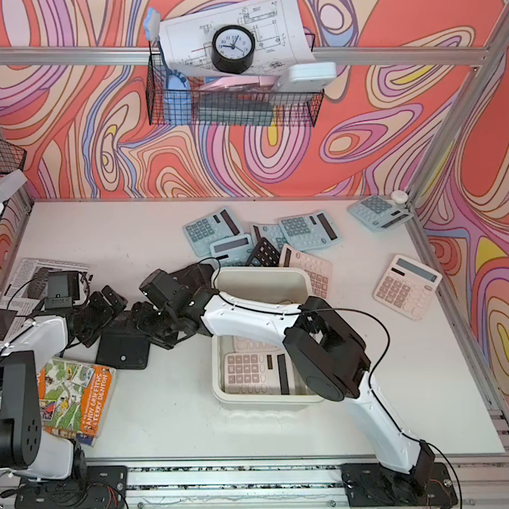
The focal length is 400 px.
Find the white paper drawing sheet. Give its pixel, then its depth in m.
(275, 23), 0.842 m
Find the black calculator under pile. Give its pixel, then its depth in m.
(267, 253), 1.024 m
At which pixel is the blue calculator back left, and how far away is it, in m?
(202, 232), 1.131 m
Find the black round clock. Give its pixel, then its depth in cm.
(234, 45), 79.9 cm
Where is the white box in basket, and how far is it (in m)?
(315, 74), 0.723 m
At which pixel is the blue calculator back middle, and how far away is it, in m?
(303, 231), 1.114 m
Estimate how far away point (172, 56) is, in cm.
85.3
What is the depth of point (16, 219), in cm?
121.5
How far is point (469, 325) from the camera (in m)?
1.013
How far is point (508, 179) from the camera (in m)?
0.872
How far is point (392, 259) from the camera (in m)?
1.049
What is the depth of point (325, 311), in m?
0.585
